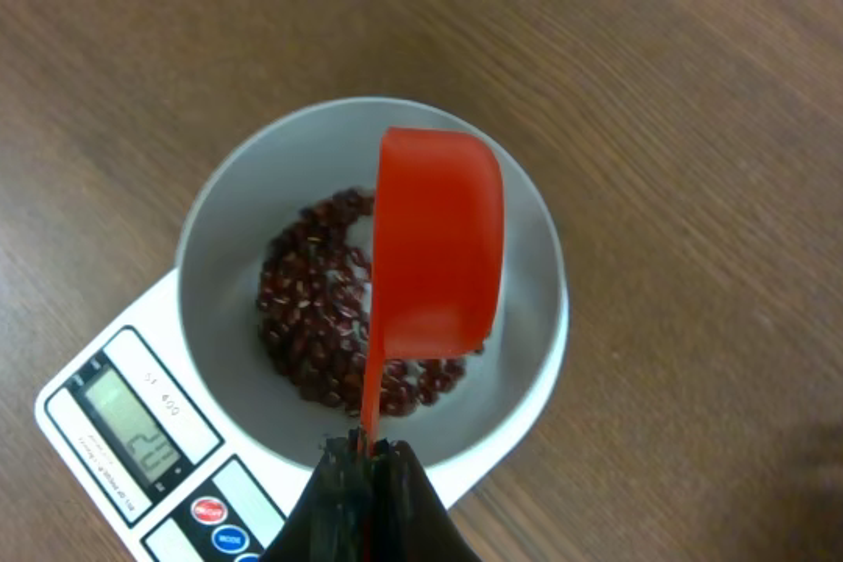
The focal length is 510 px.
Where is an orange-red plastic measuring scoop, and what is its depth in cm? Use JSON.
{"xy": [439, 184], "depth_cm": 10.5}
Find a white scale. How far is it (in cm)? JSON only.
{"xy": [192, 490], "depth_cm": 21.0}
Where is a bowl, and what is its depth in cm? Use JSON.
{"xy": [308, 156], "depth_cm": 18.3}
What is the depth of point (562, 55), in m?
0.265
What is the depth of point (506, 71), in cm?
26.4
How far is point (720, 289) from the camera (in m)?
0.239
